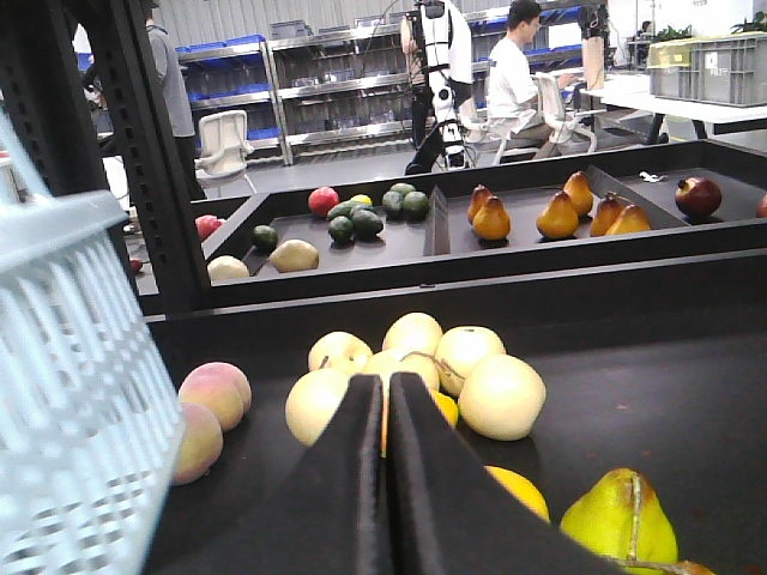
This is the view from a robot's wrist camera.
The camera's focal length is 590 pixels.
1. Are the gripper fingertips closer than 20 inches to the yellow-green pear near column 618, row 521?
yes
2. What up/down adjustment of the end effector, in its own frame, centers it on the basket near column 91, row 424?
down: 4.6 inches
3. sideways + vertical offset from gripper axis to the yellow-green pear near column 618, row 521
right: 6.1 inches, down: 8.6 inches
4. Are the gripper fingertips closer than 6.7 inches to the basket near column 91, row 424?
no
